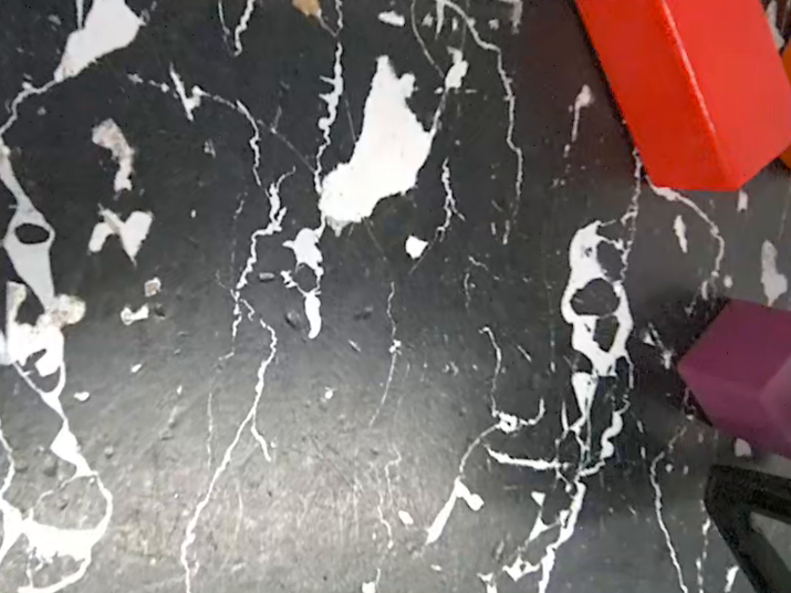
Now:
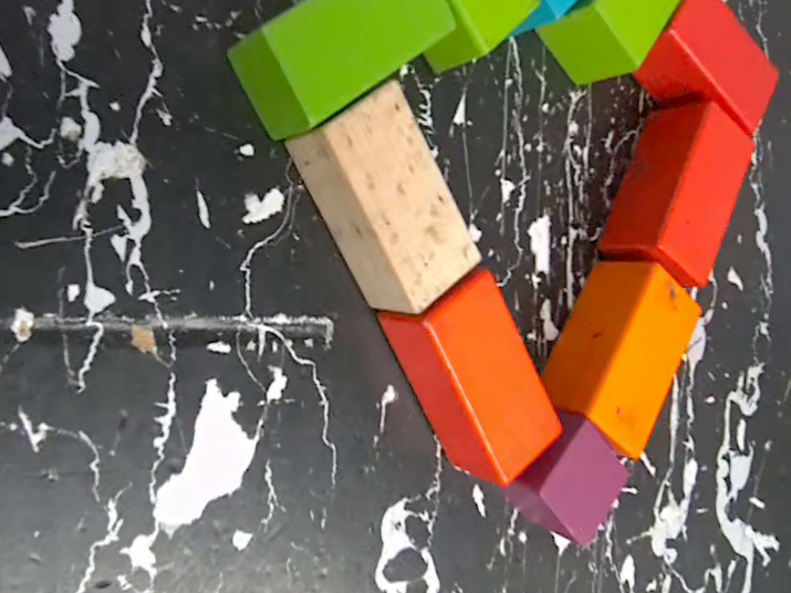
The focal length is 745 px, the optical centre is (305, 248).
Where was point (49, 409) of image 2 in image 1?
[203, 72]
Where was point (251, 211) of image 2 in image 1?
out of view
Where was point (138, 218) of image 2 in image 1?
out of view
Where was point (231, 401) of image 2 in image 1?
[405, 84]
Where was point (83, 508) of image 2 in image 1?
[243, 190]
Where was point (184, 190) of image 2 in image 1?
out of view
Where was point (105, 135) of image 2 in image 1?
out of view
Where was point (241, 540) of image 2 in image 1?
[415, 247]
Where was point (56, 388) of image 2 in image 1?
[211, 48]
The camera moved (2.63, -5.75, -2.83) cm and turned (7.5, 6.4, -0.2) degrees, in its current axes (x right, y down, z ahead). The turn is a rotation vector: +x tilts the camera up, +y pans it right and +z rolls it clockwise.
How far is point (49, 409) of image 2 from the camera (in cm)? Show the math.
Same point in image 1: (203, 72)
Lens distortion: small, but non-square pixels can throw off triangulation
Depth by eye ≈ 20.4 cm
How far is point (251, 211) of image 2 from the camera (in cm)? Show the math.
Same point in image 1: out of view, so can't triangulate
Depth by eye ≈ 22.9 cm
